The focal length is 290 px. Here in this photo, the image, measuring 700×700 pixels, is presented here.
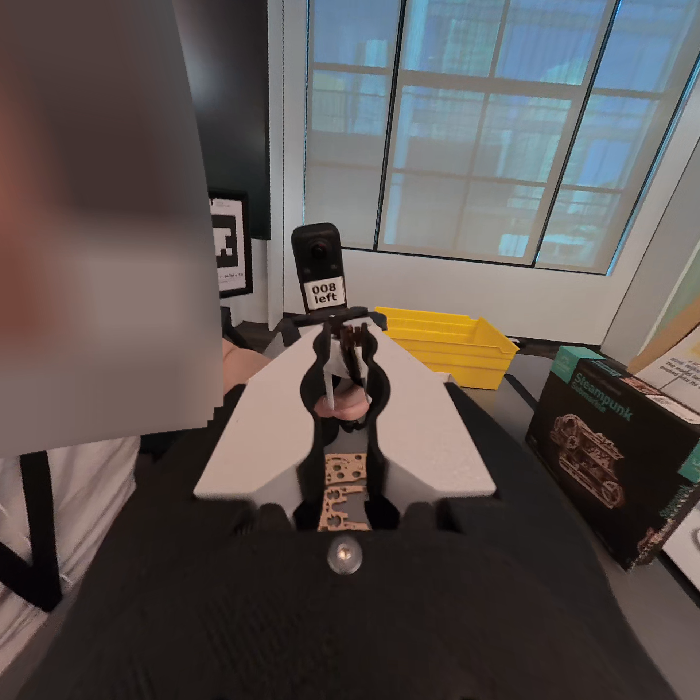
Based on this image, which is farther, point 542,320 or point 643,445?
point 542,320

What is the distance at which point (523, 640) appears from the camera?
0.041m

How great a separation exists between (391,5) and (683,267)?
3.081 meters

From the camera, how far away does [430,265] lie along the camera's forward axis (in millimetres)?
2878

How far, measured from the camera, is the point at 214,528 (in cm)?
5.7

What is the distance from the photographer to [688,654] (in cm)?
24.9

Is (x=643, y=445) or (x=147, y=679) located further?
(x=643, y=445)

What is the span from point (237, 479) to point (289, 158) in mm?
3089

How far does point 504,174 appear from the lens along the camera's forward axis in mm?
2621

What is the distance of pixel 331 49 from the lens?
92.33 inches

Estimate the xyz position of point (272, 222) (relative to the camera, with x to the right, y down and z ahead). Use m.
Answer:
(-0.679, -1.125, 2.587)

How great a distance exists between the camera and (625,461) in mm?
308

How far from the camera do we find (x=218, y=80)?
1185 millimetres

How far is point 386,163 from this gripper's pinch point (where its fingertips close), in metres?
3.005

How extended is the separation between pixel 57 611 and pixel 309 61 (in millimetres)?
3335

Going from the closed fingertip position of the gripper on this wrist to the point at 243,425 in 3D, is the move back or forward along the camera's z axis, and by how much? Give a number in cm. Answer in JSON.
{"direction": "back", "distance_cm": 7.3}

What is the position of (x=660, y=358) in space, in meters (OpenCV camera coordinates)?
(0.394, 0.011, 0.373)

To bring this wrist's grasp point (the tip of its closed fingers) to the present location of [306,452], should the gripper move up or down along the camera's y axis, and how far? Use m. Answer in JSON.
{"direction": "down", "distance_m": 0.038}

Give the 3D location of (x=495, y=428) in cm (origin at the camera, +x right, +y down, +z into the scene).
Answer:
(3.9, 2.1, 7.9)

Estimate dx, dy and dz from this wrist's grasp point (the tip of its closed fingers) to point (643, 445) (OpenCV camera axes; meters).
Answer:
(0.292, 0.108, 0.138)

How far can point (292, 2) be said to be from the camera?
7.172 ft

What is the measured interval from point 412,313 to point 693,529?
1.867ft

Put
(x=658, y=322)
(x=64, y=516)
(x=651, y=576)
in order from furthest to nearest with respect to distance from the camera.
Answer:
1. (x=658, y=322)
2. (x=651, y=576)
3. (x=64, y=516)

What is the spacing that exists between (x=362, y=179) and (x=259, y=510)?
10.108ft

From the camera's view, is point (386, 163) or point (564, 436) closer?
point (564, 436)

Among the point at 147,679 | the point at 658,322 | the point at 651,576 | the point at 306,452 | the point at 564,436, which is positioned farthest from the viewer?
the point at 658,322

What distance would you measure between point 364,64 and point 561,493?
319.0 cm
